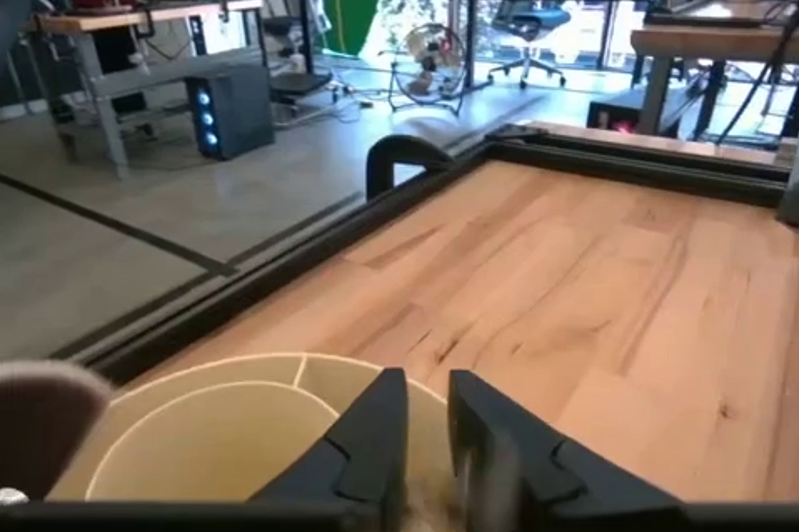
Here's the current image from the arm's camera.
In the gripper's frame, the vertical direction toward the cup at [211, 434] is down.
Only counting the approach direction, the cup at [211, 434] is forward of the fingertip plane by 2.9 cm.
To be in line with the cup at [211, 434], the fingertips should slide 5.6 cm to the left.
